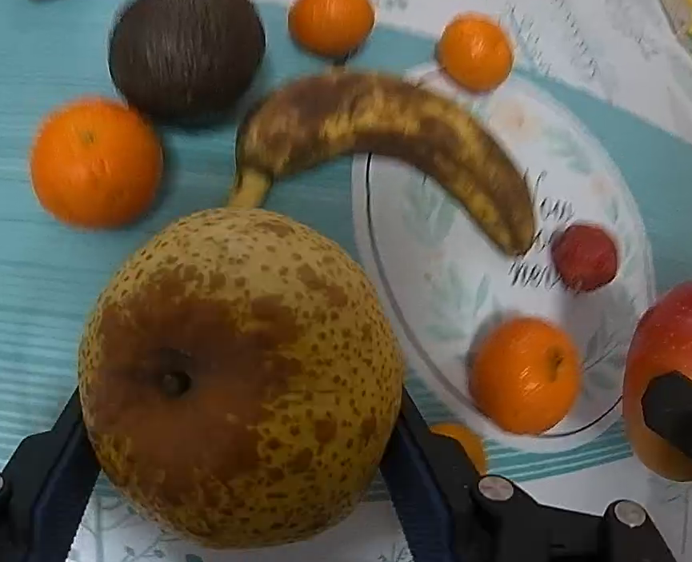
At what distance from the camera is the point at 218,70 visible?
0.150m

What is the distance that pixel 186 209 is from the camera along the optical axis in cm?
17.3

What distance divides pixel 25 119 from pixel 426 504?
0.193m

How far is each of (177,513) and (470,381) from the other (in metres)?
0.144

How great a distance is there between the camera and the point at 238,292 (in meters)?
0.076

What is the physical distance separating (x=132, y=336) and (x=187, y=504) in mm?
31

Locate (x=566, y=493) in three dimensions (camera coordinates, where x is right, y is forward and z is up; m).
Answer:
(0.107, 0.198, -0.096)

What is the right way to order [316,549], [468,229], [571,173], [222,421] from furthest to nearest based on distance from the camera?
[571,173] > [468,229] > [316,549] > [222,421]

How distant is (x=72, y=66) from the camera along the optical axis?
173mm

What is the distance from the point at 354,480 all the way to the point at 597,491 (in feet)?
0.614

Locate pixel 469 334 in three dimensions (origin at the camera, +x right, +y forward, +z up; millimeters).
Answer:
(52, 201, -22)

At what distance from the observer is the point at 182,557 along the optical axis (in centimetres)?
13.7

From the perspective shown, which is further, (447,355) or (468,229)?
(468,229)

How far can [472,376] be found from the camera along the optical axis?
18.9 centimetres

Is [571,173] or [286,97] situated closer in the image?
[286,97]

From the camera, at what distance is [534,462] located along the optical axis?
19.6 centimetres

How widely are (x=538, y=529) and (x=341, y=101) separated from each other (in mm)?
156

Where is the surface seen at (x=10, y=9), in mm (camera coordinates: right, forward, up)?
(-155, 170, 134)

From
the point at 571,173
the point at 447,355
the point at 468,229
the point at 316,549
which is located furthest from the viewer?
the point at 571,173

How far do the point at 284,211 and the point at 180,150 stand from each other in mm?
47

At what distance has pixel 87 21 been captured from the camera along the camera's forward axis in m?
0.183

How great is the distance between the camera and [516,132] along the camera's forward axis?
0.829 ft

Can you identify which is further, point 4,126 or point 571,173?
point 571,173
